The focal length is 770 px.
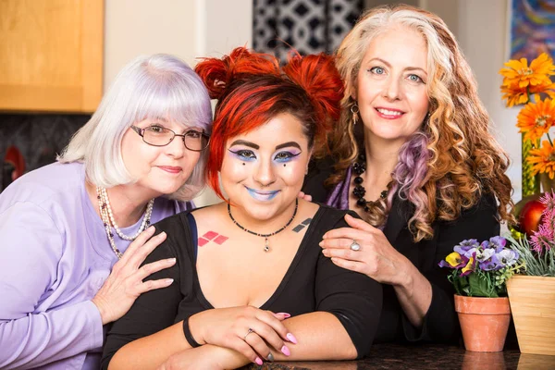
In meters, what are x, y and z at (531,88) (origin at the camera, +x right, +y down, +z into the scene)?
(0.72, -0.27, 2.19)

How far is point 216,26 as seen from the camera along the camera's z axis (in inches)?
104

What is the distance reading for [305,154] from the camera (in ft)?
5.74

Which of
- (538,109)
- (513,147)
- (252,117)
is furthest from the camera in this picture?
(513,147)

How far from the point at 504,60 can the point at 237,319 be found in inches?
106

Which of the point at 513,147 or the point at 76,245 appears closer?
the point at 76,245

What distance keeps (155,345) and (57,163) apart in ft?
2.28

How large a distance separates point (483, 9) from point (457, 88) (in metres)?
1.84

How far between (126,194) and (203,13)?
861 mm

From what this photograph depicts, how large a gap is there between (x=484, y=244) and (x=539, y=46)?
2250 mm

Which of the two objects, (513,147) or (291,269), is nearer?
(291,269)

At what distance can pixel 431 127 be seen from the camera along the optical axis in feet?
7.04

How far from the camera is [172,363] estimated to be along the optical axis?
5.01 feet

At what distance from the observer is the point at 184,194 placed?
208 cm

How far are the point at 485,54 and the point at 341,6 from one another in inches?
64.7

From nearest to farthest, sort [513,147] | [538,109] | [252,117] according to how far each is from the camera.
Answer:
[252,117], [538,109], [513,147]

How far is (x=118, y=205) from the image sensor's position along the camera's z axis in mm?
2023

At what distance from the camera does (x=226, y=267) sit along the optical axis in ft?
5.64

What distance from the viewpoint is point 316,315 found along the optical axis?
1.58m

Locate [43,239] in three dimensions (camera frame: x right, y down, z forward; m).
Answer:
(-0.55, 0.13, 1.82)

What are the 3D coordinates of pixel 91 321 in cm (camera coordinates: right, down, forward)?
(-44, 32, 182)

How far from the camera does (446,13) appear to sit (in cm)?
402

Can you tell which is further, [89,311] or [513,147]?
[513,147]
